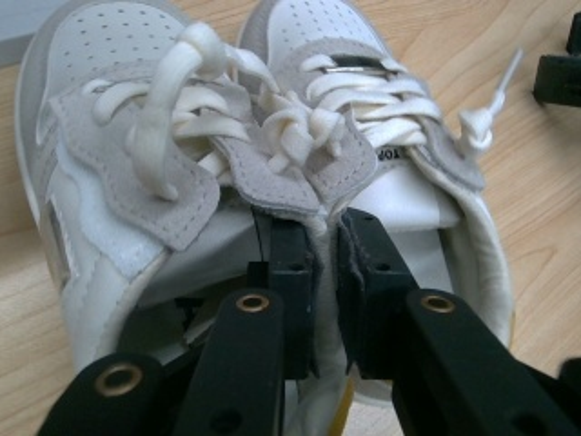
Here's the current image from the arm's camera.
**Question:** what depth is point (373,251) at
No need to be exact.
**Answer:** 3 inches

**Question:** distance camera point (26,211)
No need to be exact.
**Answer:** 5 inches

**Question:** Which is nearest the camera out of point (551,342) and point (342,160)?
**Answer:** point (342,160)

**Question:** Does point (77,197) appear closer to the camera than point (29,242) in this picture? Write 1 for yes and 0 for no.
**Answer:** 1

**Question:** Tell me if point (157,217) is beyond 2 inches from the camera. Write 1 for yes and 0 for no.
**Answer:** 1

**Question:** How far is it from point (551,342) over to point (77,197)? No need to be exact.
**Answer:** 8 inches

